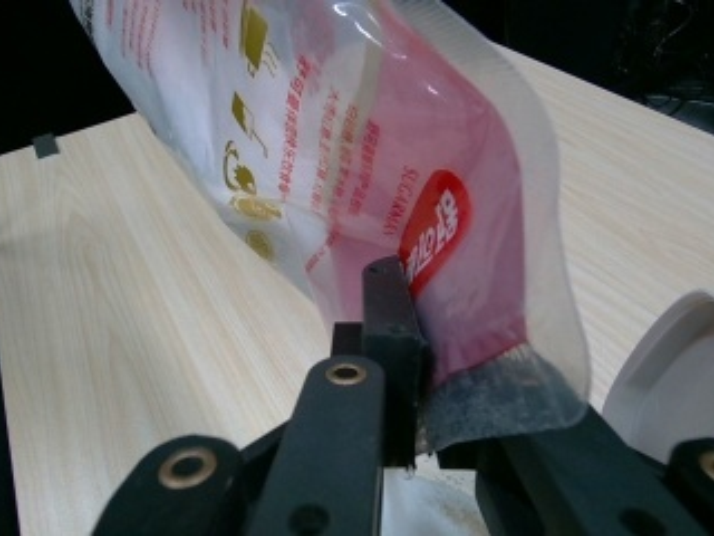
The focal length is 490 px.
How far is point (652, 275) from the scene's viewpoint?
32.9 centimetres

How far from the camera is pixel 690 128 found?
451 millimetres

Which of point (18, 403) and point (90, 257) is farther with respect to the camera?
point (90, 257)

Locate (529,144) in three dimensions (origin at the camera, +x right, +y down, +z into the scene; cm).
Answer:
(2.8, -2.0, 7.7)

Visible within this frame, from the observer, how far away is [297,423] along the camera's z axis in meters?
0.06

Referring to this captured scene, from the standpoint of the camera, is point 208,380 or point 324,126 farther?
point 208,380

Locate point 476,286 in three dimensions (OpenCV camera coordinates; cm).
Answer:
(2.0, 0.3, 8.1)

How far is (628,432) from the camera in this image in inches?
5.48

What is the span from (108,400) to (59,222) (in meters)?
0.20

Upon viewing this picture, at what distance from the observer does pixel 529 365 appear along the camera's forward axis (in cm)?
6.9

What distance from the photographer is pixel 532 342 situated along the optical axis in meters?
0.07

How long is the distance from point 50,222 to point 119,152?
0.11m

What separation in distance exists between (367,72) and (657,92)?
6.288 feet

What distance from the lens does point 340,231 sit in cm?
15.3

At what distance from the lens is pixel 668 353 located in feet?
0.41

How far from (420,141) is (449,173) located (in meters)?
0.01

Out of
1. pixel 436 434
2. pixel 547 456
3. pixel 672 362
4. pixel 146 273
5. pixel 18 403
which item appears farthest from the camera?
pixel 146 273

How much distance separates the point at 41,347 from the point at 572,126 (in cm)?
48.2

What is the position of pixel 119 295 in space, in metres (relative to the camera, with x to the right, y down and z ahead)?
(-0.171, 0.020, 0.351)

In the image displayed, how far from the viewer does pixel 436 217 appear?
0.10 metres

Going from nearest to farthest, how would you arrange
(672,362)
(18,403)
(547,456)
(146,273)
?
(547,456), (672,362), (18,403), (146,273)

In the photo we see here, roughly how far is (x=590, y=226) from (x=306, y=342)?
0.23 m

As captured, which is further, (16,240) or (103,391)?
(16,240)
